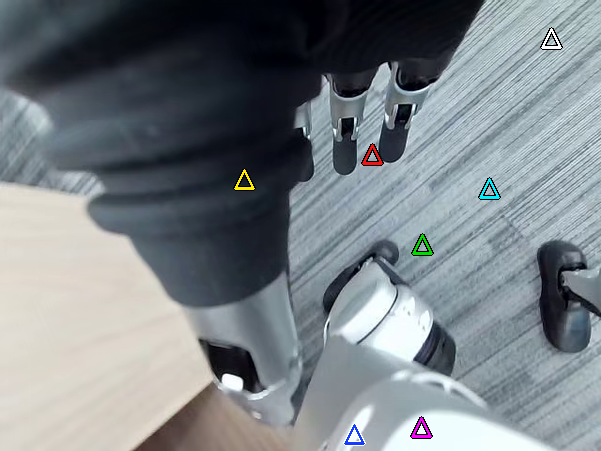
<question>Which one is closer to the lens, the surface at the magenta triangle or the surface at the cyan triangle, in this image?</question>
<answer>The surface at the magenta triangle</answer>
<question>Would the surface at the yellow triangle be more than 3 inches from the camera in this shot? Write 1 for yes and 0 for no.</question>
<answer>0</answer>
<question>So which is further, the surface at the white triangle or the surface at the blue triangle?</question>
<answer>The surface at the white triangle</answer>
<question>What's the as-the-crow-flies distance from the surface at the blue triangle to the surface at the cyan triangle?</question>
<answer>22.4 inches</answer>
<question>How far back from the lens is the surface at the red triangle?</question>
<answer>23.0 inches</answer>
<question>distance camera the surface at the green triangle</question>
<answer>22.1 inches</answer>
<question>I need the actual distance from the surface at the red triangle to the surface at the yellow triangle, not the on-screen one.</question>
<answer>22.6 inches</answer>
